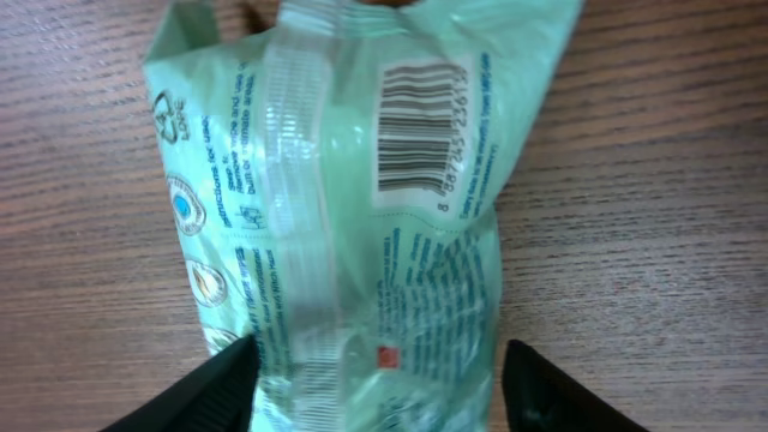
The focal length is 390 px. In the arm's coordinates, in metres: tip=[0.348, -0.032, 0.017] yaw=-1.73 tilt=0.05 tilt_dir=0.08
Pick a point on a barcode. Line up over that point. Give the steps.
Barcode: pixel (425, 101)
Going straight down, the gripper lands at: (379, 357)
Error right in the image ≈ 0.009 m
Error up in the image ≈ 0.060 m
Image right, in the arm's axes = (cos(yaw), sin(yaw)) = (cos(-1.73), sin(-1.73)) = (-0.159, -0.987)
Image up, in the arm's axes = (-sin(yaw), cos(yaw)) = (0.987, -0.159)
Move = error right × image right + error up × image up = 0.009 × (-0.159, -0.987) + 0.060 × (0.987, -0.159) = (0.058, -0.018) m
Target = tip + move = (0.348, -0.032) + (0.058, -0.018) = (0.406, -0.050) m
Distance to move = √(0.058² + (-0.018)²) = 0.061 m
Lined up before the move (within 0.02 m)? 0.061 ≥ 0.02, so no
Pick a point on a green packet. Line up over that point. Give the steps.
Green packet: pixel (345, 121)
Going straight down, the gripper lands at: (379, 357)
Error right in the image ≈ -0.005 m
Error up in the image ≈ 0.057 m
Image right, in the arm's axes = (cos(yaw), sin(yaw)) = (cos(-1.73), sin(-1.73)) = (-0.159, -0.987)
Image up, in the arm's axes = (-sin(yaw), cos(yaw)) = (0.987, -0.159)
Move = error right × image right + error up × image up = -0.005 × (-0.159, -0.987) + 0.057 × (0.987, -0.159) = (0.057, -0.004) m
Target = tip + move = (0.348, -0.032) + (0.057, -0.004) = (0.405, -0.036) m
Distance to move = √(0.057² + (-0.004)²) = 0.057 m
Lined up before the move (within 0.02 m)? 0.057 ≥ 0.02, so no
